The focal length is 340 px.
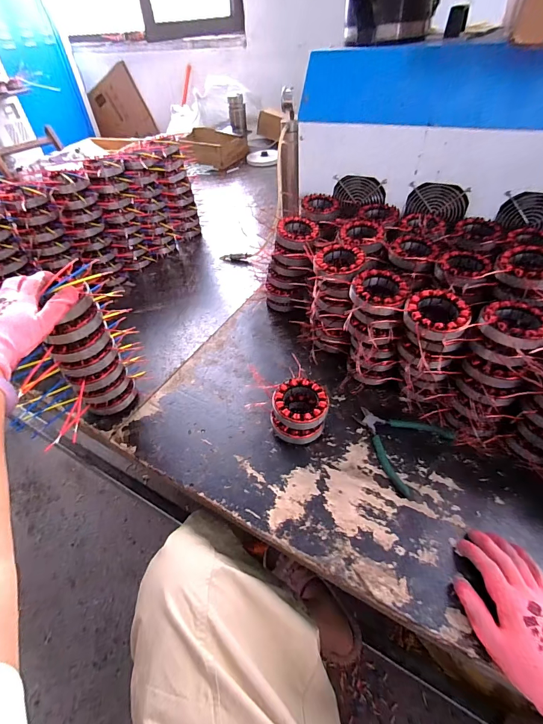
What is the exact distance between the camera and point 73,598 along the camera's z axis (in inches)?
35.23

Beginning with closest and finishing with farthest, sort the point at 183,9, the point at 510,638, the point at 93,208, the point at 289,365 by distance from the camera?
the point at 510,638 → the point at 289,365 → the point at 93,208 → the point at 183,9

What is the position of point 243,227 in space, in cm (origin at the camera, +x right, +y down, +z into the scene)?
(-9.0, -43.2, 109.2)

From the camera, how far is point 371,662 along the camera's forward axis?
30.19 inches

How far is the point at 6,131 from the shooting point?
79.99 inches

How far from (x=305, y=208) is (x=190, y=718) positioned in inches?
32.12

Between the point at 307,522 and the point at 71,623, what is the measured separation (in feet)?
2.68

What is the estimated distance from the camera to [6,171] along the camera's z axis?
1.62 m

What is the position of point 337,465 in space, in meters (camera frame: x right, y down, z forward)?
(0.101, 0.159, 0.522)

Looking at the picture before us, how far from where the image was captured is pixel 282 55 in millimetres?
1789

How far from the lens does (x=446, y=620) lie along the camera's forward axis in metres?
0.38

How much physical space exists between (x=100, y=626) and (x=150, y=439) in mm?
653

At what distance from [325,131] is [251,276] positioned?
0.34 metres

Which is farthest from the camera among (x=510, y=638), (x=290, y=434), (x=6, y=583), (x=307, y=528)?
(x=290, y=434)

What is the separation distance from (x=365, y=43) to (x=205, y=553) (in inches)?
34.04

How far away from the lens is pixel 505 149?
0.59 metres

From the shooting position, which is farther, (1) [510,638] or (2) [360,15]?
(2) [360,15]

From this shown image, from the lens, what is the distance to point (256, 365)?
66.9 cm

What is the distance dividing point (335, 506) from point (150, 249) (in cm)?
80.8

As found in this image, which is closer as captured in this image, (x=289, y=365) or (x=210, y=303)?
(x=289, y=365)

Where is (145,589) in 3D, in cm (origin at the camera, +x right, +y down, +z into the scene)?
(-15.4, 28.0, 41.9)

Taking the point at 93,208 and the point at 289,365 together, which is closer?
the point at 289,365

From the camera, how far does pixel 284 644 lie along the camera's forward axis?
44.1 cm
